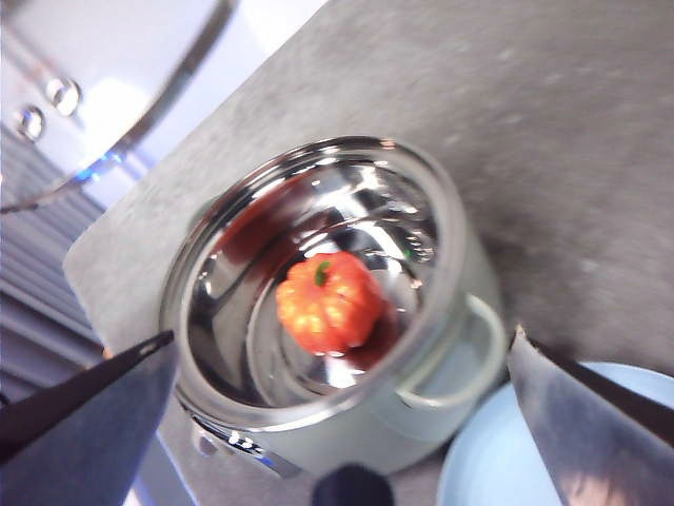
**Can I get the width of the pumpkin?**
7.7 cm

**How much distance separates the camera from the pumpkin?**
34.5 cm

